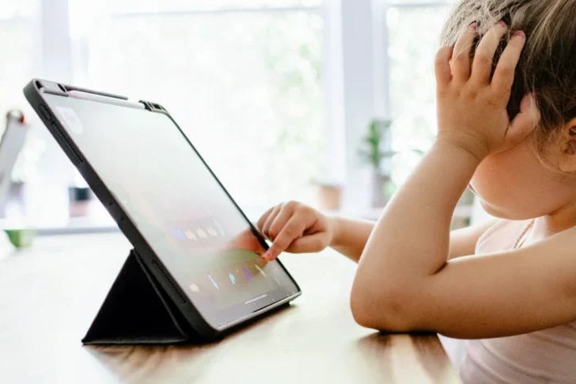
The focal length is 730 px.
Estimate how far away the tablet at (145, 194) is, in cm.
68.8
